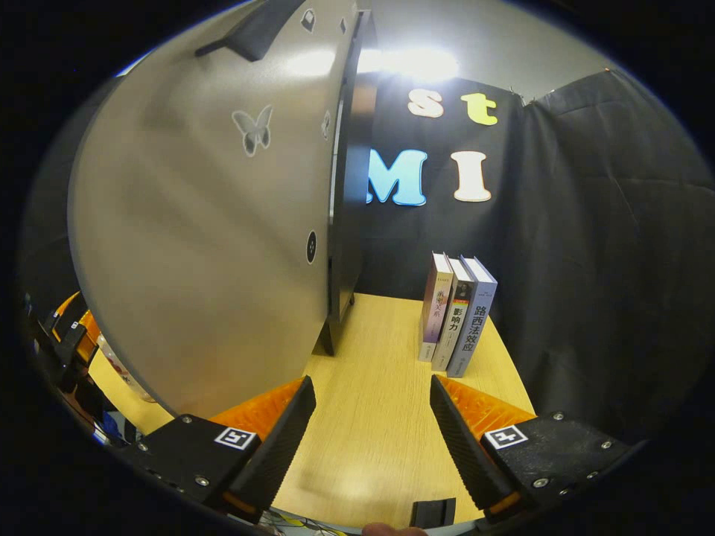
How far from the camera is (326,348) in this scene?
0.517 m

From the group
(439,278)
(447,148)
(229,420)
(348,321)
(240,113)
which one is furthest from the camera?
(447,148)

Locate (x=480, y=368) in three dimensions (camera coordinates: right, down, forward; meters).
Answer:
(0.287, 0.268, 0.458)

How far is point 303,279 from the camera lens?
294mm

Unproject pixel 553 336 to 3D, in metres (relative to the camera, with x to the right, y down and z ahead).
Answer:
(0.721, 0.288, 0.622)

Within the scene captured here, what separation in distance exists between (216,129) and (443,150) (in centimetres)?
107.4

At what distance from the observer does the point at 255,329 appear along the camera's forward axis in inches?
7.02

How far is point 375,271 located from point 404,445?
2.497ft

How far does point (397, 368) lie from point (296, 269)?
1.177 feet

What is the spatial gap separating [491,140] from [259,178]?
1217 millimetres

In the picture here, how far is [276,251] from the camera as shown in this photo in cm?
20.9

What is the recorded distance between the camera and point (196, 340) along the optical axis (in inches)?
4.14

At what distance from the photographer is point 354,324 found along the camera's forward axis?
629mm

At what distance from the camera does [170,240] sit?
85mm

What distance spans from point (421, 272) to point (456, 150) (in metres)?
0.669

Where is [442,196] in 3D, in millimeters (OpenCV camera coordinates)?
(355, -350, 922)

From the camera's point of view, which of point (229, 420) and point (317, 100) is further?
point (317, 100)

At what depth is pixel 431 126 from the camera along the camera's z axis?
0.902 meters

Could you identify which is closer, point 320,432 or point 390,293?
point 320,432

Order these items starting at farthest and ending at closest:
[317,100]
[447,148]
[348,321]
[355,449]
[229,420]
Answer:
[447,148] > [348,321] > [355,449] > [317,100] > [229,420]

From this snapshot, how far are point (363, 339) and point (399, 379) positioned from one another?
6.28 inches

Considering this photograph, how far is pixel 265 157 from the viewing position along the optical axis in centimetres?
15.4
